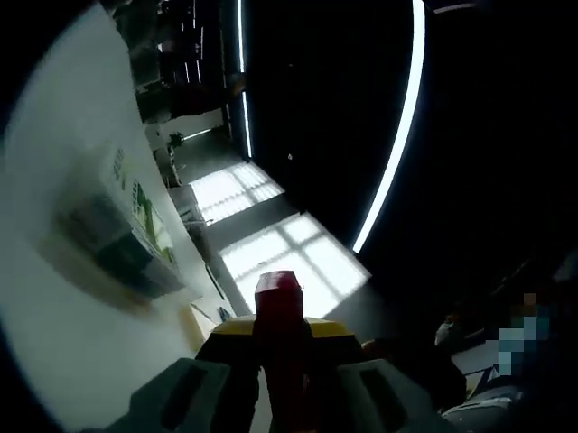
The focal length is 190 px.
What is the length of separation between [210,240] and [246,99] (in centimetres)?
327.3

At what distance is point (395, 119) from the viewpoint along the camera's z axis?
65.46 inches

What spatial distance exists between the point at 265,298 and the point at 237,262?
3.03 m

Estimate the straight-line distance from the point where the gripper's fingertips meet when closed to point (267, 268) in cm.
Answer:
285.4

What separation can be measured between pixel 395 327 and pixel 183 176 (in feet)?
18.39

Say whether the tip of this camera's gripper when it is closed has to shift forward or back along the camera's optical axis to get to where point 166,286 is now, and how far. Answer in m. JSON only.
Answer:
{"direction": "forward", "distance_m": 0.084}

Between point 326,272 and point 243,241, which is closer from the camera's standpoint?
point 326,272

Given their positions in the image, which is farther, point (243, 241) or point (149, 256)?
point (243, 241)

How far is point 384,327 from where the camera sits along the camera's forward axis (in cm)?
216.0

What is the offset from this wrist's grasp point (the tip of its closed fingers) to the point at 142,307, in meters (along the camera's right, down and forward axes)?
(-0.180, 0.049, 0.052)

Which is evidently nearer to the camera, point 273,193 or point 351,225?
point 351,225

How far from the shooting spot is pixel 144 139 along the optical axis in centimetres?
57.4

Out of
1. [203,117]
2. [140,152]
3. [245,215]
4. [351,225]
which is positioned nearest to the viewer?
[140,152]

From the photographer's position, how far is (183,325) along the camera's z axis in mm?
289

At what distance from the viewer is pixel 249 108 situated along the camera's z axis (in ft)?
13.41

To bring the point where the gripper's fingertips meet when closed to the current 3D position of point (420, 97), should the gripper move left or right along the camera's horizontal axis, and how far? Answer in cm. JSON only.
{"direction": "right", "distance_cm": 105.0}

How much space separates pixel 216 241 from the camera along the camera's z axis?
3.25 meters

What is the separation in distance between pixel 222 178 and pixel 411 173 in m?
4.13

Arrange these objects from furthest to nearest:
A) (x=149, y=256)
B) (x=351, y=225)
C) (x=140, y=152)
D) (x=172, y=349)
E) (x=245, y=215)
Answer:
(x=245, y=215), (x=351, y=225), (x=140, y=152), (x=172, y=349), (x=149, y=256)

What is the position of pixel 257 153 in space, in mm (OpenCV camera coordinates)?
(-789, -2030, 4892)

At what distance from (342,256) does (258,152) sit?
350.0 centimetres

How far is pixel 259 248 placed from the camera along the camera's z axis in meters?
3.17

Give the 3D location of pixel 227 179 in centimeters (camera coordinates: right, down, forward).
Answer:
(-147.9, -120.4, 448.8)

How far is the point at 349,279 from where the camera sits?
2.75 m

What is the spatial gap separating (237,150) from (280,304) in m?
5.95

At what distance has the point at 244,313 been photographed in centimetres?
239.2

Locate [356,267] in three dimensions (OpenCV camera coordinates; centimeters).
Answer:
(110.8, 62.1, 288.9)
